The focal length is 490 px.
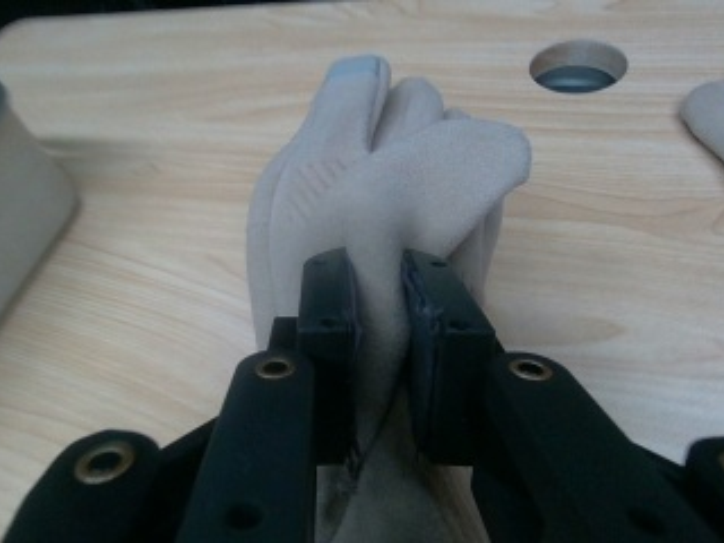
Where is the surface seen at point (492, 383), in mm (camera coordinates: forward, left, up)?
(71, -18, -16)

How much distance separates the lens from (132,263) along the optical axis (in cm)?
25.9

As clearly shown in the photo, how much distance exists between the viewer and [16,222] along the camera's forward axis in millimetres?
249

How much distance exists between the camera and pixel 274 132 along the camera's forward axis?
302mm

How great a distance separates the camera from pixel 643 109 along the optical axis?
0.257 meters

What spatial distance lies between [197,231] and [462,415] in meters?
0.218

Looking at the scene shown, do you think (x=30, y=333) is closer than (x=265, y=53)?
Yes

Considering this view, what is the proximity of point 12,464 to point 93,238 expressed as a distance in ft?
0.416

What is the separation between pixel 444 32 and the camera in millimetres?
328

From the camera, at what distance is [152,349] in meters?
0.225

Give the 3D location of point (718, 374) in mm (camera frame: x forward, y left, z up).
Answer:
(180, -123, -36)

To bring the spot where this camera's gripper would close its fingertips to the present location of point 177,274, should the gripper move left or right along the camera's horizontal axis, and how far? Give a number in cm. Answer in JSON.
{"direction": "left", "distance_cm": 9.6}

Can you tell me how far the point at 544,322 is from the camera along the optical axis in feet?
0.658

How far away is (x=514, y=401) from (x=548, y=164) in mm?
208

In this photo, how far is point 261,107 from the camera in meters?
0.319

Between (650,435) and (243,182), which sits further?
(243,182)

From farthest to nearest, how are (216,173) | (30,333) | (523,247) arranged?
1. (216,173)
2. (30,333)
3. (523,247)

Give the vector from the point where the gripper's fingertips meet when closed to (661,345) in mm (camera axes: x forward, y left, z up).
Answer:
(76, -109, -21)

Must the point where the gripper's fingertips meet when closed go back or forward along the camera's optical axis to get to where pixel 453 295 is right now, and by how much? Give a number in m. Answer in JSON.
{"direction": "back", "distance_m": 0.027}

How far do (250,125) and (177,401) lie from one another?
0.597ft

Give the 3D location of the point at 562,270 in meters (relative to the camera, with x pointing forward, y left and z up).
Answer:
(0.213, -0.083, 0.000)

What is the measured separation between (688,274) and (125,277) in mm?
260

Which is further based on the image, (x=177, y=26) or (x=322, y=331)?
(x=177, y=26)

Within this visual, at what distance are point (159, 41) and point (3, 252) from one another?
24.0cm

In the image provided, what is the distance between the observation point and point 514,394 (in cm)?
6.7

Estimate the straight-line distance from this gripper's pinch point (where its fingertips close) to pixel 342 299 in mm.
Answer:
27

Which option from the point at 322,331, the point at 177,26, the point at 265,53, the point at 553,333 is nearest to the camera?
the point at 322,331
